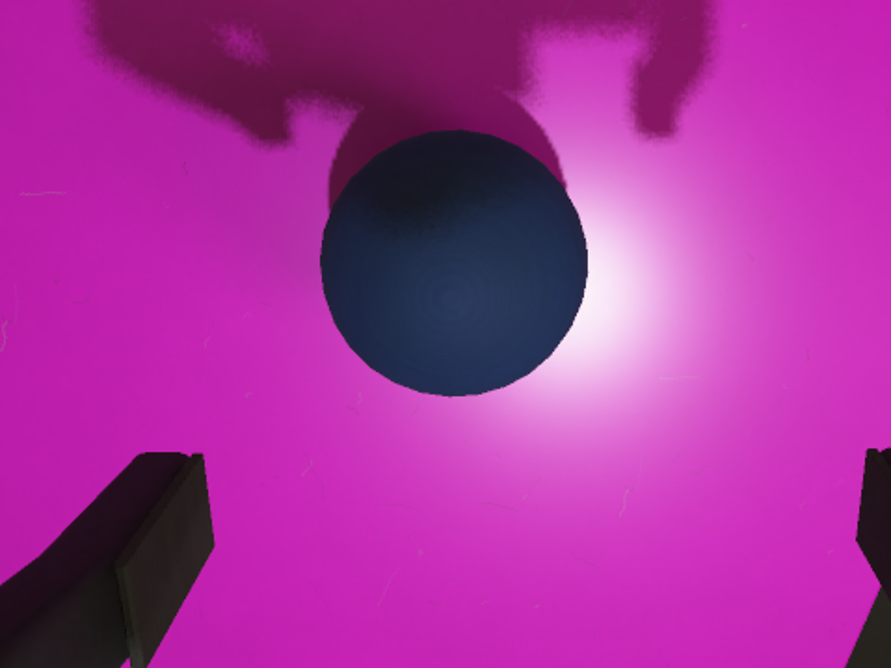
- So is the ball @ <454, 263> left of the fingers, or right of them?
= left
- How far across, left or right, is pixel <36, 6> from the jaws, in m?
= 0.132 to the left
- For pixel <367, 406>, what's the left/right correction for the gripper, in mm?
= 51 to the left
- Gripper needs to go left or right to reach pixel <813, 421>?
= right
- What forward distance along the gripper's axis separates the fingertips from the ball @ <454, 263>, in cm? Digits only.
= 7.8
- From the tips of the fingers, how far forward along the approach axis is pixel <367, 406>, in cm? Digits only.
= 13.9
